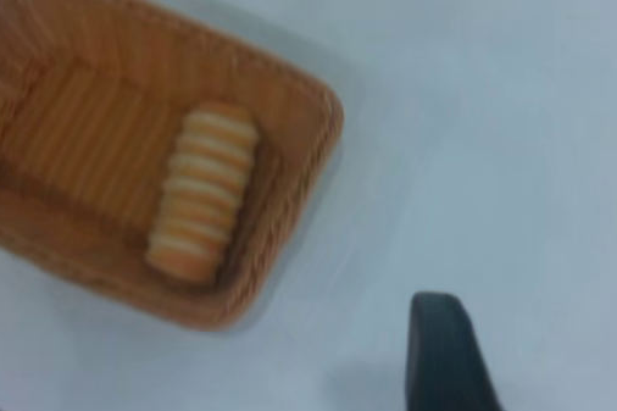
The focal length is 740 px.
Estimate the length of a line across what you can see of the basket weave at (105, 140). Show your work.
Real span ≈ 20.7 cm
Edge pixels: (46, 269), (166, 10)
Apparent span = √((166 - 46)² + (269 - 10)²) = 285 px
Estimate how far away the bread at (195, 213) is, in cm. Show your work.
Real span ≈ 13.9 cm
Edge pixels: (177, 277), (228, 104)
Apparent span = √((228 - 177)² + (277 - 104)²) = 180 px
Distance = focal length · real span / apparent span = 740 · 13.9 / 180 = 57.1 cm
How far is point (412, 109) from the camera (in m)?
0.620
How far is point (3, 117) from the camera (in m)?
0.614
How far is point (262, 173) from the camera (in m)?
0.596
